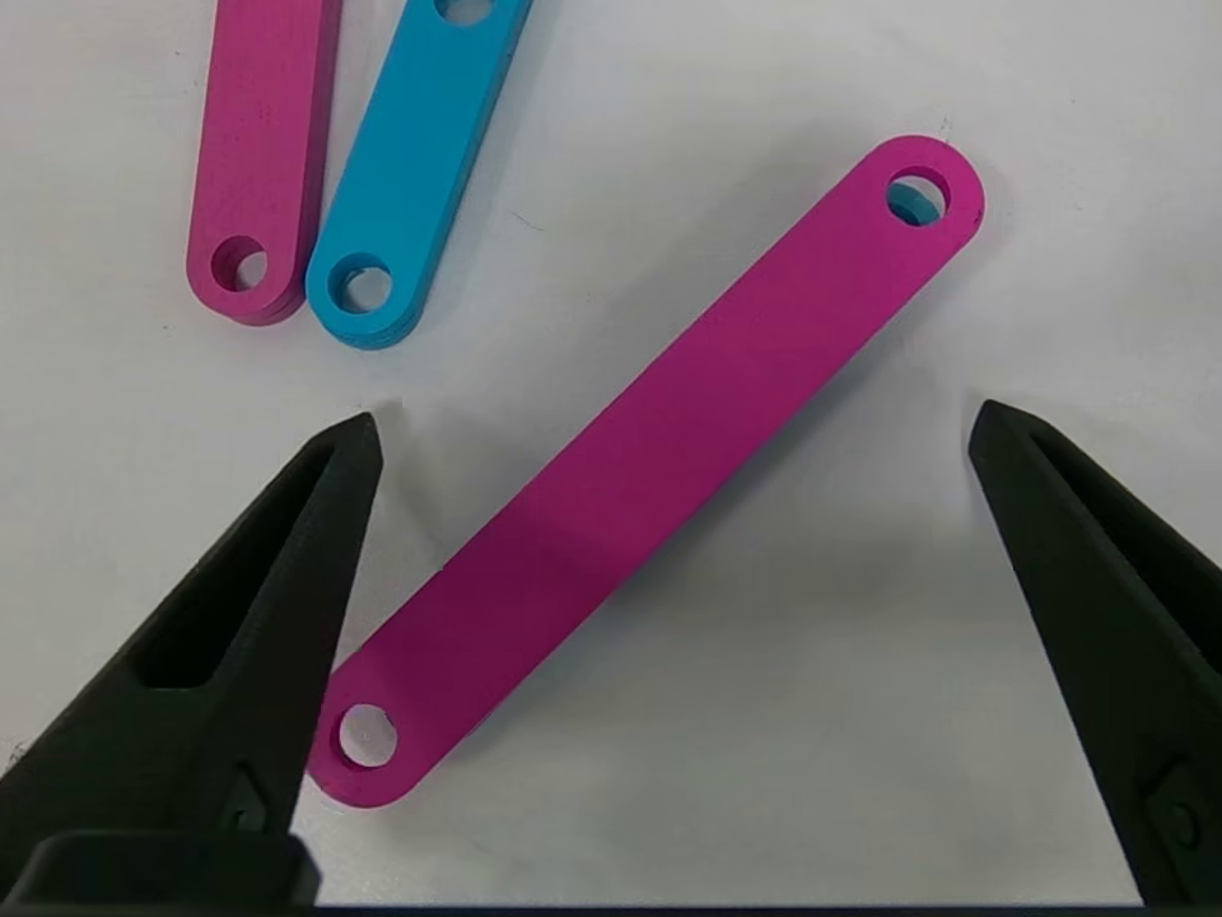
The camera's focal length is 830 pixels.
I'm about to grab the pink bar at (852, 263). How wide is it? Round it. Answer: 2 centimeters
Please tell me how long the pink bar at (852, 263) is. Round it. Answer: 13 centimeters
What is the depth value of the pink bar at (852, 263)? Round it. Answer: 12 centimeters
